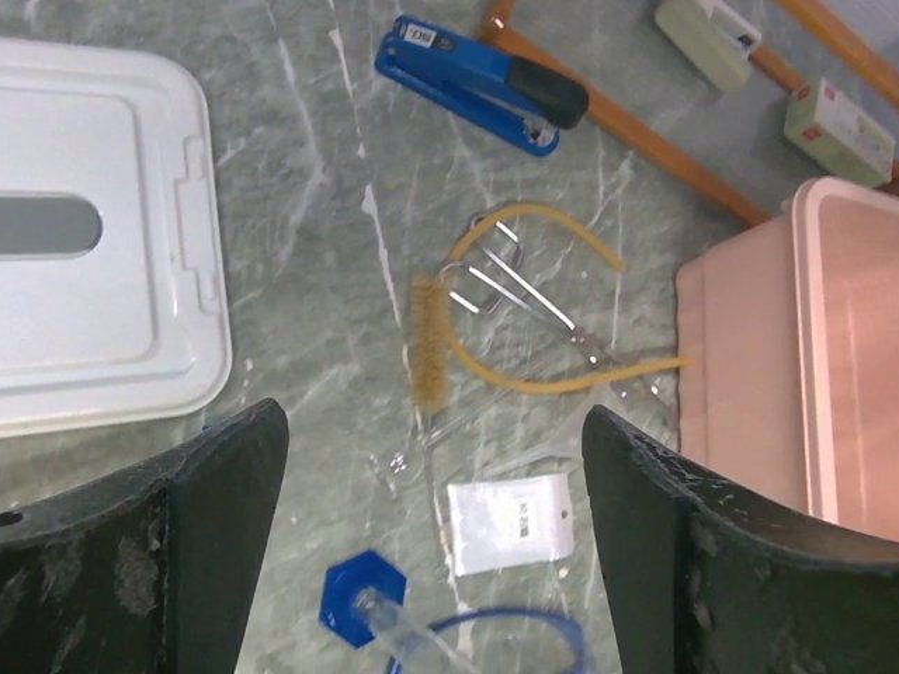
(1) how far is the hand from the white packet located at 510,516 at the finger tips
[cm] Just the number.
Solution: 29.5
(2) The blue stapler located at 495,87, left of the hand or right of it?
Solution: right
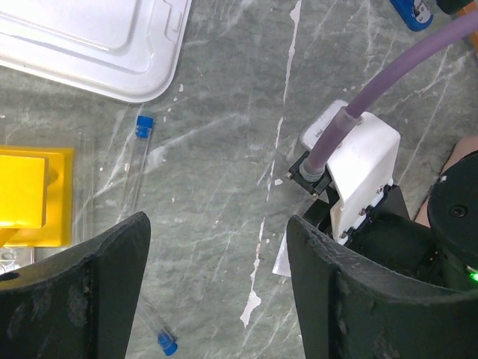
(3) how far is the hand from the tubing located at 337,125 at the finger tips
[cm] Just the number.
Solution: 7.4
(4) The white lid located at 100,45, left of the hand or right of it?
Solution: left
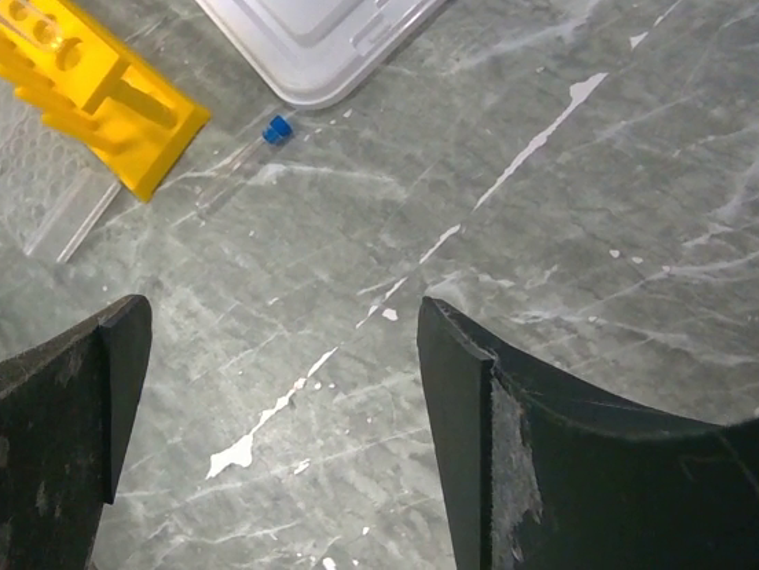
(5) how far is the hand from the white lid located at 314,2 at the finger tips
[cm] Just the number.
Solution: 29.2
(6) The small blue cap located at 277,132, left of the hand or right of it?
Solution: left
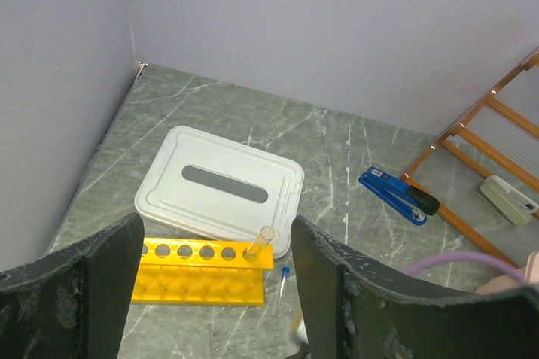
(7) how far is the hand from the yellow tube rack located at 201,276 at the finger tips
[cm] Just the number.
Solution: 40.8
